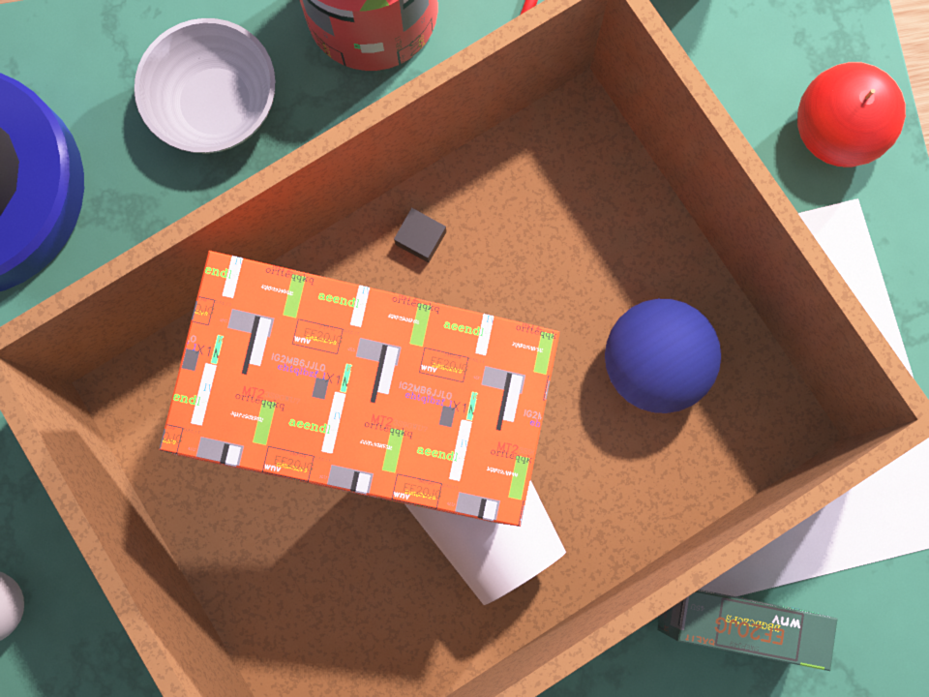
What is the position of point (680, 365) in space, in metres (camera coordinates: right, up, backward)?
(0.120, -0.009, -0.629)

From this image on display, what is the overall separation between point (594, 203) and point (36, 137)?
344 millimetres

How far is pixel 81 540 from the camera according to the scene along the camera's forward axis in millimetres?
564

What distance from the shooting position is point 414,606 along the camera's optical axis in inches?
26.48

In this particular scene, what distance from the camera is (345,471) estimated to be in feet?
1.77

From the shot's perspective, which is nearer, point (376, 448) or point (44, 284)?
point (376, 448)

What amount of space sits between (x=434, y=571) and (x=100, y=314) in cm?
24.3

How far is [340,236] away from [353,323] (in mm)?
170

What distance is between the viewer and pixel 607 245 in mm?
706

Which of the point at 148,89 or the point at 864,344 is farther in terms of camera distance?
the point at 148,89

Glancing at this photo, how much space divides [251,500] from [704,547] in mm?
269

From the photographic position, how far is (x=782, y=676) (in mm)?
669

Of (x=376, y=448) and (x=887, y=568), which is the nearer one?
(x=376, y=448)

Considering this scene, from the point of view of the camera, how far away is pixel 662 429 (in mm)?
688

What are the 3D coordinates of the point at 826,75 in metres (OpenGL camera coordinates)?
(0.217, 0.163, -0.679)

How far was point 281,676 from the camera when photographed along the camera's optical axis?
2.188 feet

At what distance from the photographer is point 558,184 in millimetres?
713
